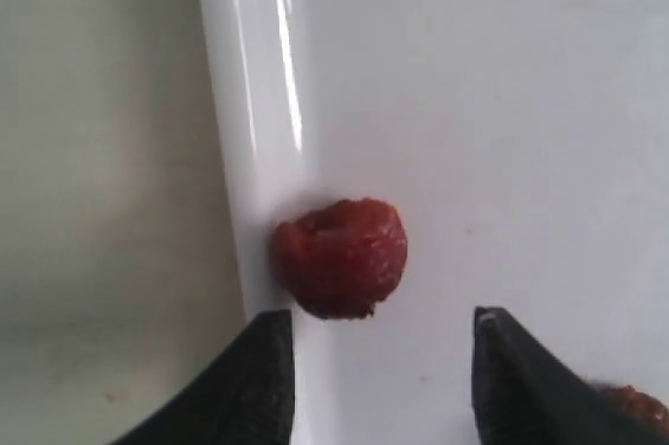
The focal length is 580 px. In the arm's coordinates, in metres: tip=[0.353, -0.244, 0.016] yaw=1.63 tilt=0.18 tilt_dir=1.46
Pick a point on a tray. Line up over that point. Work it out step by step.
Tray: pixel (533, 117)
Where the gripper would land: (376, 323)
Gap right in the picture ~ 0.041 m
Gap up in the picture ~ 0.040 m
Picture right, in the arm's axes = (cos(yaw), sin(yaw)) = (cos(1.63), sin(1.63)) = (-0.059, 0.998)
Picture up, in the arm's axes = (-sin(yaw), cos(yaw)) = (-0.998, -0.059)
Move = gap right * picture right + gap up * picture up = 0.041 * (-0.059, 0.998) + 0.040 * (-0.998, -0.059) = (-0.042, 0.039) m
Goal = tip + move = (0.353, -0.244) + (-0.042, 0.039) = (0.311, -0.205) m
Distance to move = sqrt((-0.042)**2 + 0.039**2) = 0.057 m
Lined up before the move (within 0.02 m)? 0.057 >= 0.02, so no
